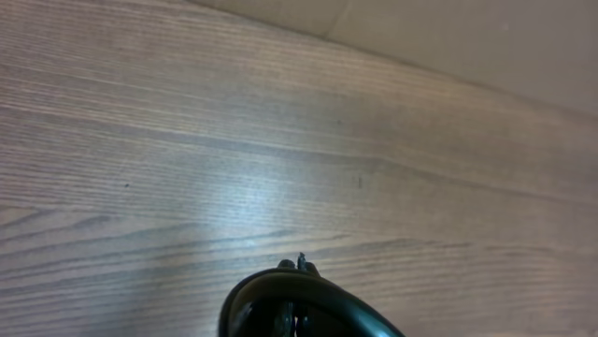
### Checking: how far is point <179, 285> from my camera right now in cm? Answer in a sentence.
It's 29.5 cm away.

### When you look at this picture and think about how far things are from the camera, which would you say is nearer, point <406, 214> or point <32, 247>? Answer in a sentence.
It's point <32, 247>.

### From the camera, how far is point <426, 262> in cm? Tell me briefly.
Roughly 39.5 cm from the viewpoint.

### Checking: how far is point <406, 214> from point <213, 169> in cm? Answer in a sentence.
I'd say 25.2 cm.

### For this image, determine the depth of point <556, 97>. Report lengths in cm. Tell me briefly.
Around 52.7 cm.

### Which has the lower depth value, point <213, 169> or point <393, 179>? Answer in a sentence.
That's point <213, 169>.

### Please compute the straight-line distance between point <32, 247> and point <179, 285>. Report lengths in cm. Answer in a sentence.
The distance is about 12.9 cm.

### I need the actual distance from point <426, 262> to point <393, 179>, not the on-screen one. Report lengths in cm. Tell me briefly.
Just about 11.6 cm.

